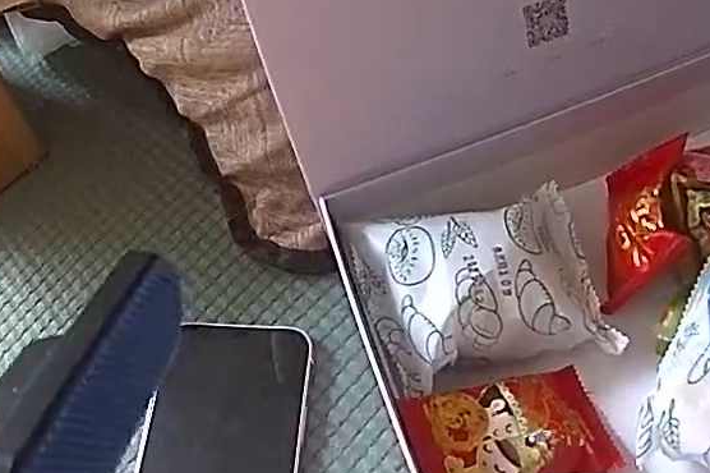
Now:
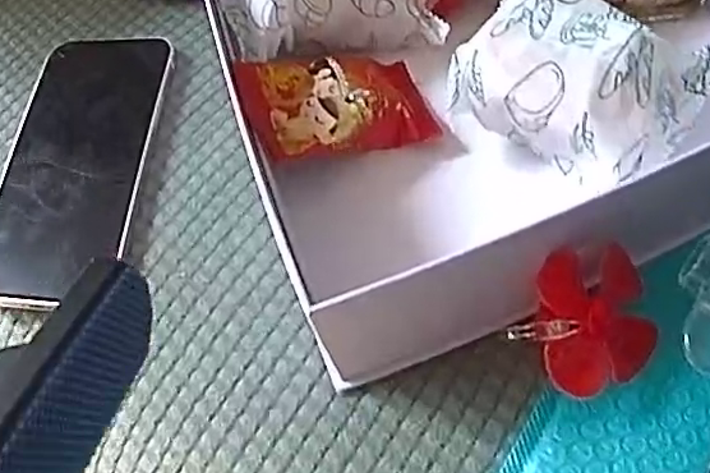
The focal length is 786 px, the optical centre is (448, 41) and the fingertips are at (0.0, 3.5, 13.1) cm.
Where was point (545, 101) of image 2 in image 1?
out of view
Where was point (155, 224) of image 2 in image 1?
out of view
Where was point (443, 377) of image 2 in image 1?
out of view
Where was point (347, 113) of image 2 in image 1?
[529, 458]
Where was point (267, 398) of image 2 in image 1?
out of view
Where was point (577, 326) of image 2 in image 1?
out of view
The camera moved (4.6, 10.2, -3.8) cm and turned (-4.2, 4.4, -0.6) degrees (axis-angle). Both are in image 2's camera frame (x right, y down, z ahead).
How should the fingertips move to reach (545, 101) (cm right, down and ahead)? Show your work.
Match in image 1: out of view, so can't triangulate
Depth by eye: about 27.7 cm
Right of the camera = (x - centre x) * depth / focal length = (545 - 448) * 27.7 / 786 = 3.4 cm
Down from the camera = (y - centre y) * depth / focal length = (101 - 41) * 27.7 / 786 = 2.1 cm
From the fingertips = (right, down, depth) - fingertips = (3.4, 2.1, 27.7) - (0.0, 3.5, 13.1) = (3.4, -1.4, 14.6) cm
Would the fingertips close on that exact spot? no
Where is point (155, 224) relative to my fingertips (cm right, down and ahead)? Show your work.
Match in image 1: out of view, so can't triangulate
Depth by eye: about 29.7 cm
Right of the camera: about -11.9 cm
Down from the camera: about 7.4 cm
From the fingertips = (right, down, depth) - fingertips = (-11.9, 7.4, 29.7) - (0.0, 3.5, 13.1) = (-11.9, 3.9, 16.6) cm
Would the fingertips close on that exact spot? no
